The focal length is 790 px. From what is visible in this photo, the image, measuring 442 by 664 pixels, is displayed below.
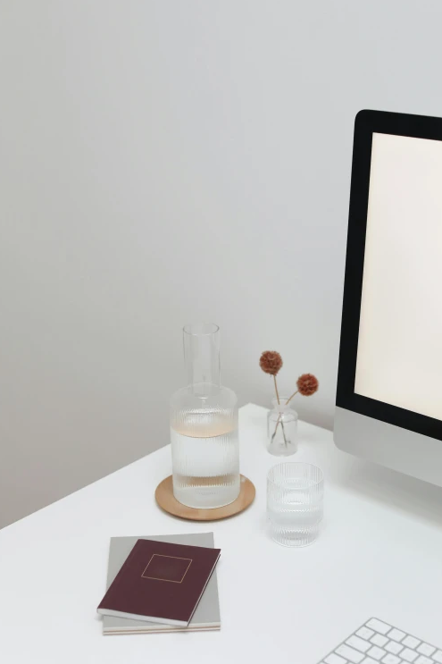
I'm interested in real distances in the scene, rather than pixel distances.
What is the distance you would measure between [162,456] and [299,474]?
8.8 inches

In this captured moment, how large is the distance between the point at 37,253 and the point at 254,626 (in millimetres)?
994

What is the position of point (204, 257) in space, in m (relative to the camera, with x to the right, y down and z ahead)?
(-0.03, -0.12, 1.28)

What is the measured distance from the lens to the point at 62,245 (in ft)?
4.94

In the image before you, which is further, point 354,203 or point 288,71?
point 288,71

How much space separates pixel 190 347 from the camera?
3.70 ft

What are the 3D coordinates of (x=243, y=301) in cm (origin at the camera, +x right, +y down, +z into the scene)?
(4, -5, 126)

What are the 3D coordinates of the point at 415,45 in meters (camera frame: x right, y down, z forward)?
(0.23, -0.34, 0.95)

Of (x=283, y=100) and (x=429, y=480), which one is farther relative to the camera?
(x=283, y=100)

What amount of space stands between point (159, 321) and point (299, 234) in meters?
0.35

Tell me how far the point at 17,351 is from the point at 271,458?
78 cm

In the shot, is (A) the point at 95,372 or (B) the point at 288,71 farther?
(A) the point at 95,372

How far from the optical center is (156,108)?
4.14ft

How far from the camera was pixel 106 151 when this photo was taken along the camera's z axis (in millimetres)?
1362

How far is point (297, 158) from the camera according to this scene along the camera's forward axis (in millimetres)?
1117

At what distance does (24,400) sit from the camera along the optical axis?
1705mm

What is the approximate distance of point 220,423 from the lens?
99 cm

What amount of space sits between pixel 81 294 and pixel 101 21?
1.60ft

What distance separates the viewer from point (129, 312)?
1.43 m

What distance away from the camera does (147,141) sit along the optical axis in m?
1.29

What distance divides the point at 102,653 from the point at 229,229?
69cm

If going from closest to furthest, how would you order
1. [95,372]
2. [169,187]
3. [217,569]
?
[217,569] < [169,187] < [95,372]

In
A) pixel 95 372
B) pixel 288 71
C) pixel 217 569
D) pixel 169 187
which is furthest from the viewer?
pixel 95 372
